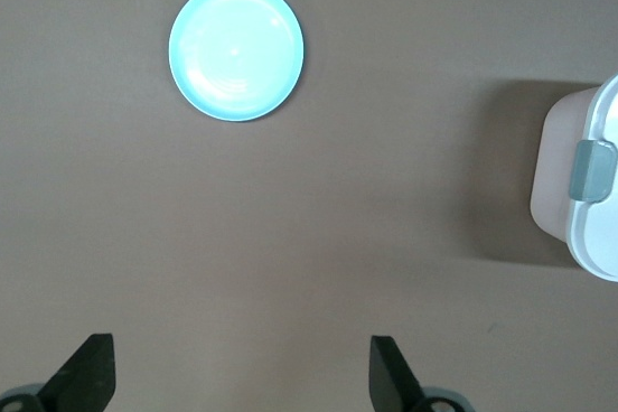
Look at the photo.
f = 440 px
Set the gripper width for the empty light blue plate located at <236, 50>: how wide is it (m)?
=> 0.187 m
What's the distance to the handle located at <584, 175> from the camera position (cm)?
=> 45.3 cm
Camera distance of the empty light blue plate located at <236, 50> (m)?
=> 0.598 m
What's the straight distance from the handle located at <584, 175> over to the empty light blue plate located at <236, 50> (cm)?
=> 44.2 cm
